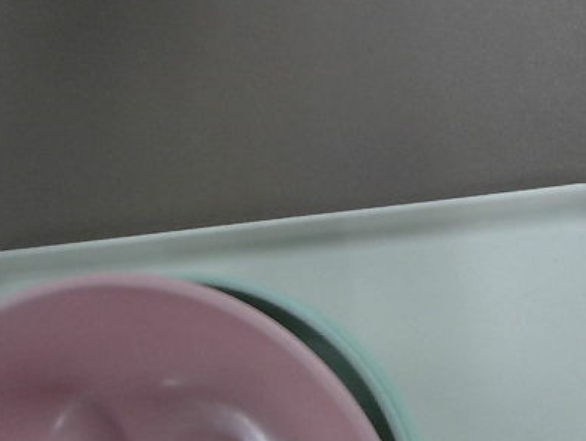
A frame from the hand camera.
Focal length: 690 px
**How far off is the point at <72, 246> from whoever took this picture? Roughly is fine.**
12 inches from the camera.

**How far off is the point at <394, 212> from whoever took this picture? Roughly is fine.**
11 inches from the camera.

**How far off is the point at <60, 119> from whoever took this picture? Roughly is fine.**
12 inches from the camera.

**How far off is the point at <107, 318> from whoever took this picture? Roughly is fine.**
8 inches from the camera.

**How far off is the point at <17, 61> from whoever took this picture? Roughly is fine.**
13 inches from the camera.

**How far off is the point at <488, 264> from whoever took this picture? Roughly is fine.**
11 inches from the camera.

